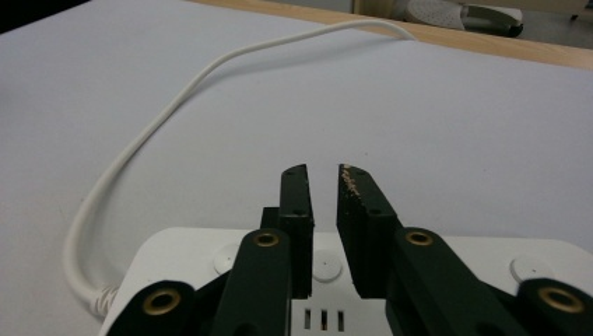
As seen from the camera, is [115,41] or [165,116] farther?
[115,41]

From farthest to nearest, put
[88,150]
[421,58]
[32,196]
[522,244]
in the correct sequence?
[421,58] → [88,150] → [32,196] → [522,244]

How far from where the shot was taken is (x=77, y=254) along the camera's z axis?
0.164m

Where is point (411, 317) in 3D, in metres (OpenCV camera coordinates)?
(0.024, 0.031, 0.062)

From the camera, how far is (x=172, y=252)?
140 millimetres

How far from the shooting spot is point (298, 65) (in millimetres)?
315

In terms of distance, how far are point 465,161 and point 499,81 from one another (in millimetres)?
120

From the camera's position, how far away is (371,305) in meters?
0.119

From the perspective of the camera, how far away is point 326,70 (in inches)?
11.98

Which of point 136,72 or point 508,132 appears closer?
point 508,132

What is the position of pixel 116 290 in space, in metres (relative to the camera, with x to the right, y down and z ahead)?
(-0.083, 0.057, 0.139)

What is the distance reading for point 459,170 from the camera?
203 mm

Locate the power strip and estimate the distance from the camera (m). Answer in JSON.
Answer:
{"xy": [490, 258], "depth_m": 0.129}

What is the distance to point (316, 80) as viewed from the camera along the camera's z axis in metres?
0.291

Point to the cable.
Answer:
[161,119]

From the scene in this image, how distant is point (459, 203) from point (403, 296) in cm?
14.1

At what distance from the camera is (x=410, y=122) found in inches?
9.46

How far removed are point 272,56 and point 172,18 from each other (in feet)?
0.675

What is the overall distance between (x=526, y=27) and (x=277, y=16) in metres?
1.935
